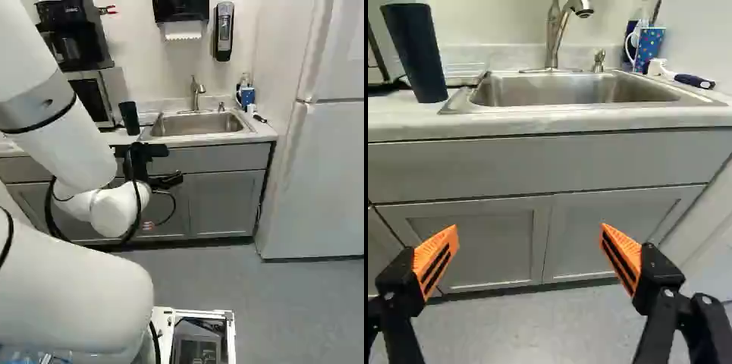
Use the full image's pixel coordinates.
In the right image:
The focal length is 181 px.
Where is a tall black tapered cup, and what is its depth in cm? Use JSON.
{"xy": [418, 53], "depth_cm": 35.2}
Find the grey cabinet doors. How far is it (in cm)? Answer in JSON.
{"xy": [479, 239], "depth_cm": 53.5}
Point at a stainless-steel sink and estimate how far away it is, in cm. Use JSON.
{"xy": [551, 90], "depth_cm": 72.9}
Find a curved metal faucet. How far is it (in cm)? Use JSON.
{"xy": [557, 34], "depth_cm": 62.6}
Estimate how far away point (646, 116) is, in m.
0.36
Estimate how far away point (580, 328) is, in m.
0.76
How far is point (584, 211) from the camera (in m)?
0.50
